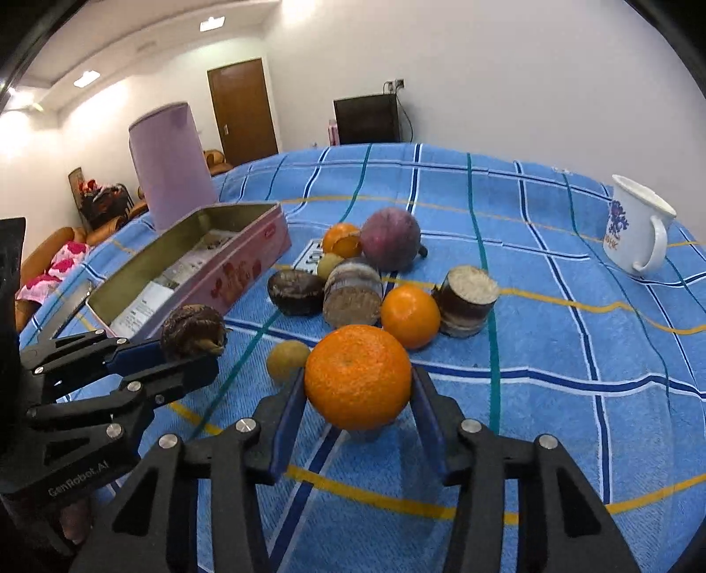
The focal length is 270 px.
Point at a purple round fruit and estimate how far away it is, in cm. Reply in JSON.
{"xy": [391, 237], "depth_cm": 19.8}
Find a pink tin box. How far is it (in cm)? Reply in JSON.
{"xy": [160, 271], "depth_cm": 26.9}
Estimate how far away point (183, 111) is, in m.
0.288
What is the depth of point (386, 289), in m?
0.209
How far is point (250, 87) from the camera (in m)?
2.925
